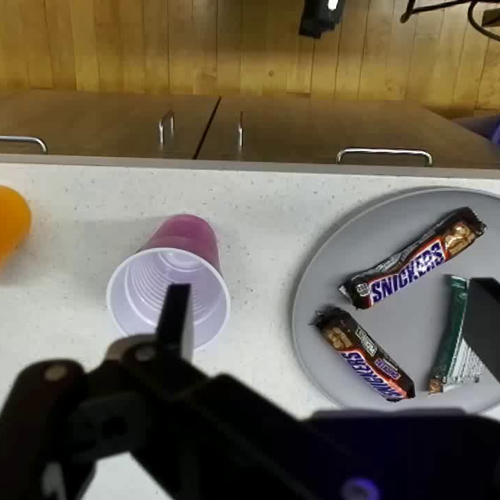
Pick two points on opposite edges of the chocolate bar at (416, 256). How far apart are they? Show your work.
Real size ≈ 13.2 cm
Opposite edges: (349, 299), (478, 218)
Size in pixels = sqrt((478 - 349)^2 + (299 - 218)^2) = 152 px
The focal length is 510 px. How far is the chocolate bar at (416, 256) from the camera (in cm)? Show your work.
Distance = focal length * real size / size in pixels = 510 * 13.2 / 152 = 44.3 cm
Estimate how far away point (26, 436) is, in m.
0.087
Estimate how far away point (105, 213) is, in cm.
47.5
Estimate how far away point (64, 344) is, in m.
0.534
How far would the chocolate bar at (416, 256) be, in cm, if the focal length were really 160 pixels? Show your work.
Distance = focal length * real size / size in pixels = 160 * 13.2 / 152 = 13.9 cm
